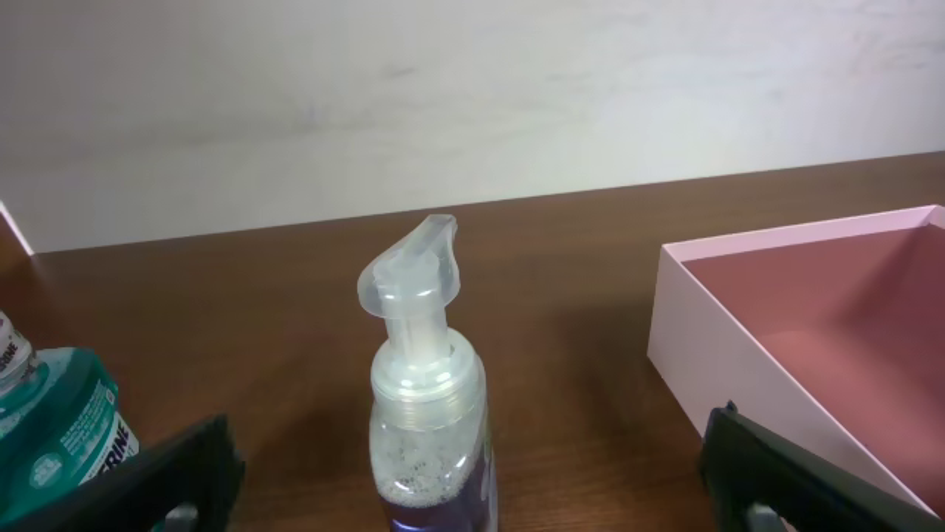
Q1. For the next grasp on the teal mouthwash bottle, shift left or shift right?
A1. left

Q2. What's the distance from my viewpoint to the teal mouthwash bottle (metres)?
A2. 0.18 m

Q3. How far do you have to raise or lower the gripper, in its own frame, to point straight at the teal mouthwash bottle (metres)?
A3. down 0.06 m

